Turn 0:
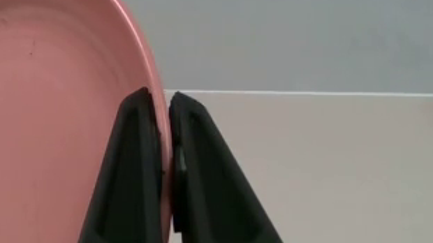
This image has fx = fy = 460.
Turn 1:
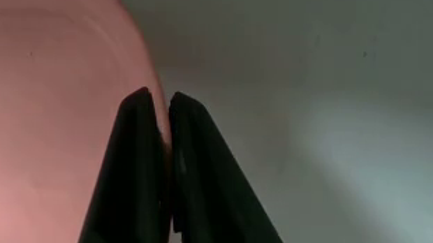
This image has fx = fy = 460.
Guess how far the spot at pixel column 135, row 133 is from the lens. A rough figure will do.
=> 105 millimeters
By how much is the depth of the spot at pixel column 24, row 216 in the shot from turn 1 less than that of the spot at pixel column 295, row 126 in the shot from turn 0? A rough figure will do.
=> 485 millimeters
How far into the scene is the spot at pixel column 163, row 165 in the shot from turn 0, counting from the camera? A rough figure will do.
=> 103 millimeters
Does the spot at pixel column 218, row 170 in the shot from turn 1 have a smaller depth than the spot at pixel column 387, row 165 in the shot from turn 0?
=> Yes
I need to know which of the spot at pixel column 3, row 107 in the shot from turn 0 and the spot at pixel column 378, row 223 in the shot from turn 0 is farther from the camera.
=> The spot at pixel column 378, row 223 in the shot from turn 0
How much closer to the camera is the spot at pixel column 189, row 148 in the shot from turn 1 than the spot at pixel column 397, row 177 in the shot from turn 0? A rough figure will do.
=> 420 millimeters
